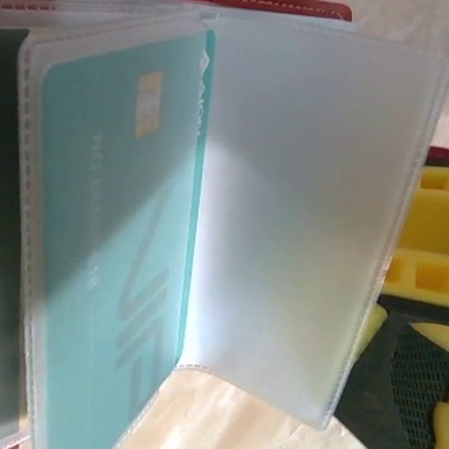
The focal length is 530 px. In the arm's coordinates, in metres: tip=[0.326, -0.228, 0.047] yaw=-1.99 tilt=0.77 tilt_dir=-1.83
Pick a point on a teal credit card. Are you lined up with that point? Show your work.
Teal credit card: at (119, 231)
Where the gripper would land if it went straight down: (114, 312)
Error right in the image ≈ 0.001 m
Error up in the image ≈ 0.018 m
Image right, in the arm's axes = (cos(yaw), sin(yaw)) = (cos(-1.99), sin(-1.99)) = (-0.407, -0.913)
Image up, in the arm's axes = (-sin(yaw), cos(yaw)) = (0.913, -0.407)
Move = error right * image right + error up * image up = 0.001 * (-0.407, -0.913) + 0.018 * (0.913, -0.407) = (0.016, -0.008) m
New position = tip + move = (0.326, -0.228) + (0.016, -0.008) = (0.342, -0.236) m
Distance to move = sqrt(0.016^2 + (-0.008)^2) = 0.018 m
Lined up (within 0.02 m)? 0.018 < 0.02, so yes
